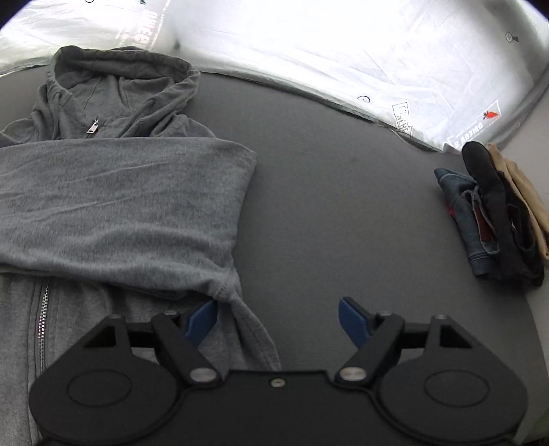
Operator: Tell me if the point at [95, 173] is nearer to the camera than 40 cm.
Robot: yes
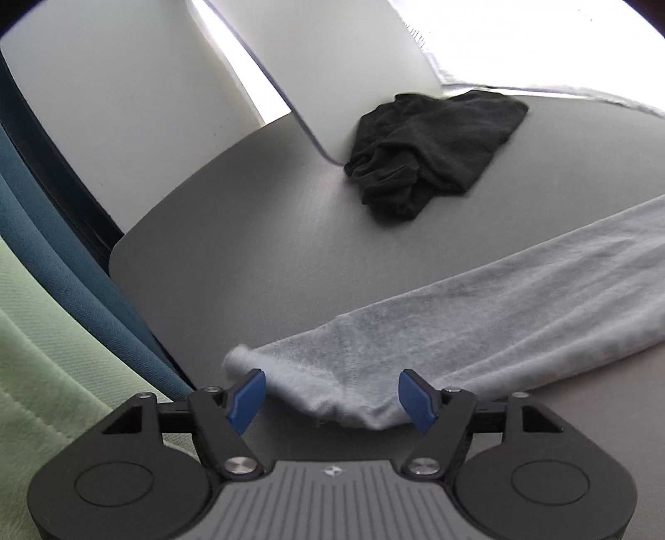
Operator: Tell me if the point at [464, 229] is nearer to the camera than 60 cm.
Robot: yes
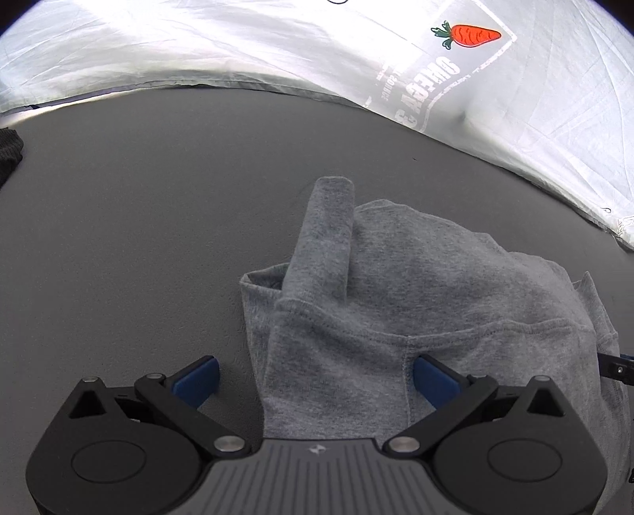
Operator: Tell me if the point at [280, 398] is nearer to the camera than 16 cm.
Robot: yes
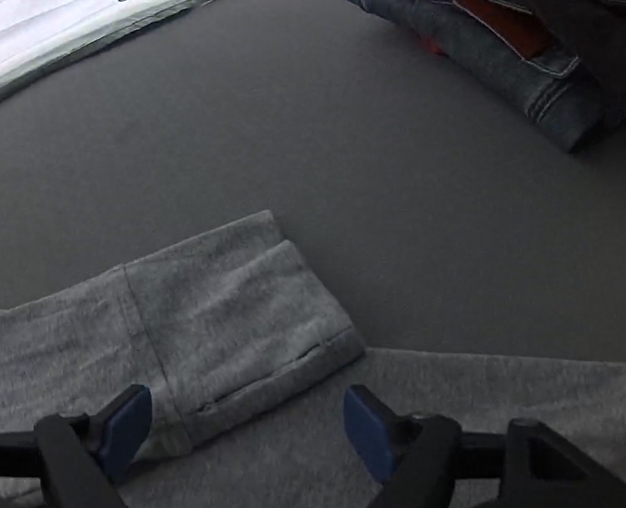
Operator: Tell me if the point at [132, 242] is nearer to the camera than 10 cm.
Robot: no
